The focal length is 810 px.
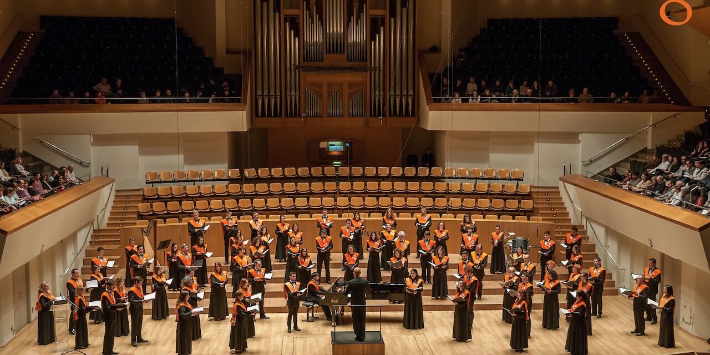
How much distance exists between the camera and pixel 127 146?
1897cm

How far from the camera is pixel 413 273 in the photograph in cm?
1333

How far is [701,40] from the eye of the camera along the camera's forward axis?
1811 cm

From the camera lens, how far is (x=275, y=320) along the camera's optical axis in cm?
1421

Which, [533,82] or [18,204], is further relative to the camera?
[533,82]

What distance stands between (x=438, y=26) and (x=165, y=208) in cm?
843

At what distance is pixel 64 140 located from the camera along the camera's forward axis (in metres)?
18.2

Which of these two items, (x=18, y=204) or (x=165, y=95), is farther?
(x=165, y=95)

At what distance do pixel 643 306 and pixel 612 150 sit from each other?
5.56m

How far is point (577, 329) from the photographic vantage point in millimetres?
12445

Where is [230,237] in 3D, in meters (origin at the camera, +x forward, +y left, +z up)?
(15.98, 2.47, -1.19)

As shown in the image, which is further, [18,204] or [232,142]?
[232,142]

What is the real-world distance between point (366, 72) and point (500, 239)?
19.6 ft

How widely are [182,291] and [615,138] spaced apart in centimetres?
1115

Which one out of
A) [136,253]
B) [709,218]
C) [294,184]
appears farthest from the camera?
[294,184]

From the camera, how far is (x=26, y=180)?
1477 centimetres

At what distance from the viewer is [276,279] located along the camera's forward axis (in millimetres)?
15625

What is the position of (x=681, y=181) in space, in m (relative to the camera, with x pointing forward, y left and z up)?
(13.98, -5.66, -0.06)

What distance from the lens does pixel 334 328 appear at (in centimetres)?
1299

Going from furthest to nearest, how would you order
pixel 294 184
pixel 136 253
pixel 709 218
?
pixel 294 184 → pixel 136 253 → pixel 709 218

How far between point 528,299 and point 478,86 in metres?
7.94

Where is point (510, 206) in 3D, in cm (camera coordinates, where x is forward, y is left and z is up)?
(1778, -341, -63)

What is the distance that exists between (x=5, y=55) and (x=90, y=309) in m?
9.55
